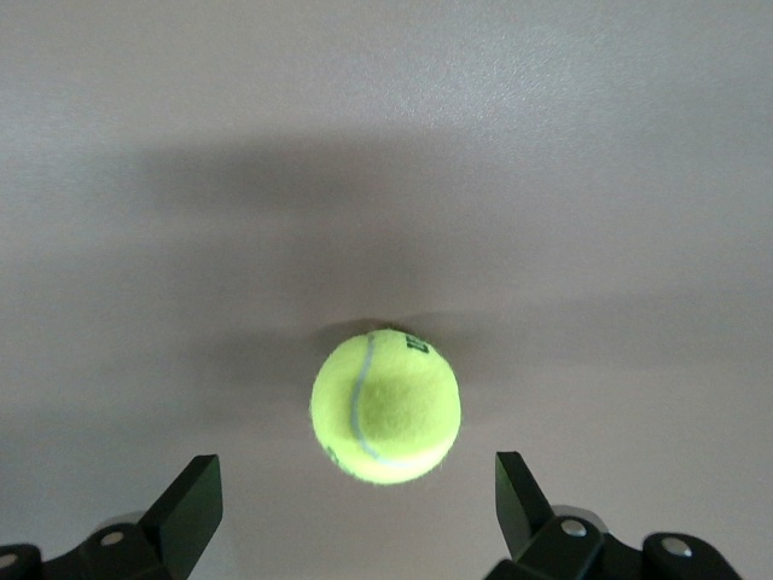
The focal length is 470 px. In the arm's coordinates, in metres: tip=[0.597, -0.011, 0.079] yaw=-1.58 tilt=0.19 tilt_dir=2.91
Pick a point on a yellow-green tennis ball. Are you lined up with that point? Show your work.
Yellow-green tennis ball: pixel (384, 395)
Spot straight below the gripper: (364, 424)
Offset right in the image ~ 0.008 m
Offset up in the image ~ 0.010 m
Image right, in the arm's axes = (cos(yaw), sin(yaw)) = (cos(-1.58), sin(-1.58)) = (-0.009, -1.000)
Image up, in the arm's axes = (-sin(yaw), cos(yaw)) = (1.000, -0.009)
Move = offset right * image right + offset up * image up = 0.008 * (-0.009, -1.000) + 0.010 * (1.000, -0.009) = (0.010, -0.008) m
New position = tip + move = (0.597, -0.011) + (0.010, -0.008) = (0.607, -0.019) m
Distance to move = sqrt(0.010**2 + (-0.008)**2) = 0.013 m
Lined up (within 0.02 m)? 0.013 < 0.02, so yes
